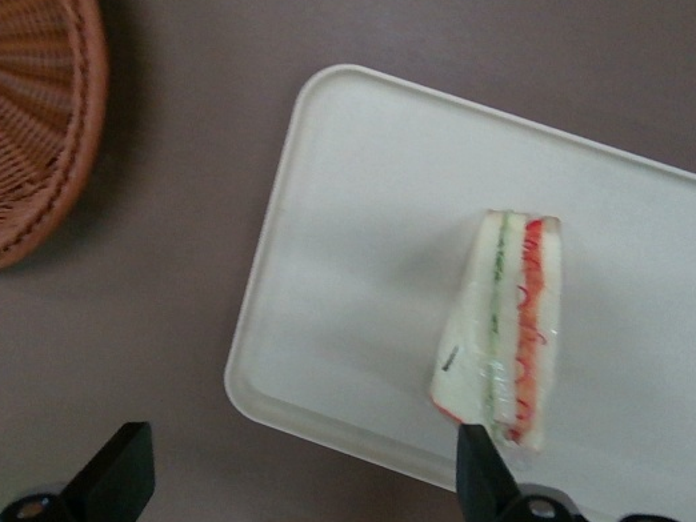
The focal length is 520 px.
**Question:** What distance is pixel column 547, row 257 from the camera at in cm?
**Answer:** Approx. 31.7 cm.

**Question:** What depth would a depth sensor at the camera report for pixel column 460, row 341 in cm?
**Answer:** Approx. 34.7 cm.

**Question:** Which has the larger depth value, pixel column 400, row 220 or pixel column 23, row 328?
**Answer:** Pixel column 23, row 328.

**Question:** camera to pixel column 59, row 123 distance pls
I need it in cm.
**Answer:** Approx. 35.0 cm.

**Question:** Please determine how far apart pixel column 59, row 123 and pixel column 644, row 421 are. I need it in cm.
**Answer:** Approx. 45.2 cm.

